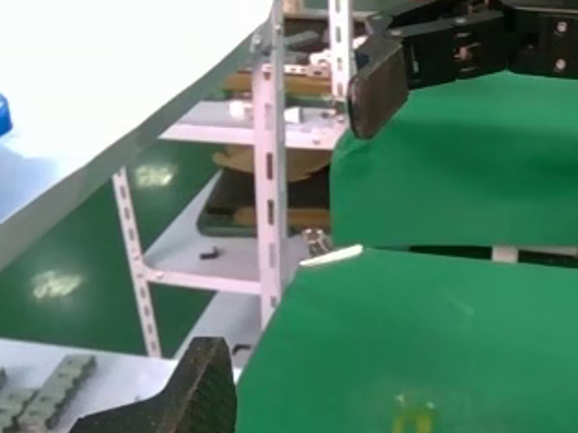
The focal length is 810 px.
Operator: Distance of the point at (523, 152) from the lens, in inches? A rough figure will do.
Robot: 52 inches
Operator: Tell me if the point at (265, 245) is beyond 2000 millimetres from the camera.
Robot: No
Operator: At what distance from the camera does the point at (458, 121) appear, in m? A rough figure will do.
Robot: 1.34 metres
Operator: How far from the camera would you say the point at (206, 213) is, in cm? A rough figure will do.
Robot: 203 centimetres
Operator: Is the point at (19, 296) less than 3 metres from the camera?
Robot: Yes
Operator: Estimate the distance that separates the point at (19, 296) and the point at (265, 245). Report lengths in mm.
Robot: 1595 millimetres
